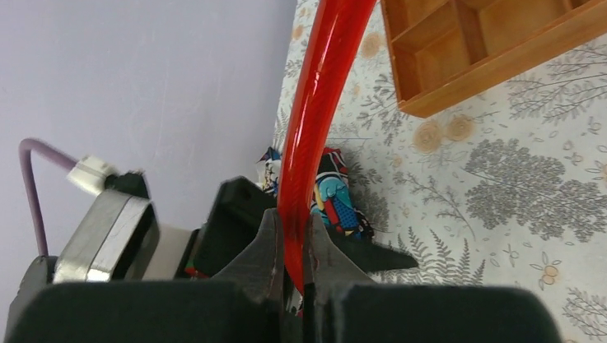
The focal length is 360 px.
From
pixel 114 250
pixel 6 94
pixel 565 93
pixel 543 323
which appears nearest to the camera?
pixel 543 323

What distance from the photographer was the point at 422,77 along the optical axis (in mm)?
433

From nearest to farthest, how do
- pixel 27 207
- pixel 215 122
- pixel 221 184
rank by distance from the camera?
pixel 221 184, pixel 27 207, pixel 215 122

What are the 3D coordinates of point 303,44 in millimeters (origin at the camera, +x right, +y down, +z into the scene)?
(-1, -243, 680)

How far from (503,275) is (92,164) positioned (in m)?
0.354

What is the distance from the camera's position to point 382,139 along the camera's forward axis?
48.6cm

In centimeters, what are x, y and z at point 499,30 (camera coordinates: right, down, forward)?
(19.9, -14.3, 36.5)

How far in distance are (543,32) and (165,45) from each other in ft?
1.908

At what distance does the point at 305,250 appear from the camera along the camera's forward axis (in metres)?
0.103

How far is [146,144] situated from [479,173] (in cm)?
55.6

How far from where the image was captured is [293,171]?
111 millimetres

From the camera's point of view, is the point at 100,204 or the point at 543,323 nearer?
the point at 543,323

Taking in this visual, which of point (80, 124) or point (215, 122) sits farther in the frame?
point (215, 122)

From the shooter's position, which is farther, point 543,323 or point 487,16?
point 487,16

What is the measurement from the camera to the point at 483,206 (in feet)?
1.190

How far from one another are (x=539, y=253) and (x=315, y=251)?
304mm

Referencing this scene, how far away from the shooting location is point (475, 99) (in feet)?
1.256

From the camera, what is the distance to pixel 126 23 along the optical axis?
604mm

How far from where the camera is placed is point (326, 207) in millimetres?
455

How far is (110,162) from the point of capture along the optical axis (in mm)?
626

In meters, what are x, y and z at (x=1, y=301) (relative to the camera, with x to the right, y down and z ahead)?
(-0.497, 0.214, 0.568)

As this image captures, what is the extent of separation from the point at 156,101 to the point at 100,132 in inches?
4.34

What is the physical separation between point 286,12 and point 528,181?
0.608 m
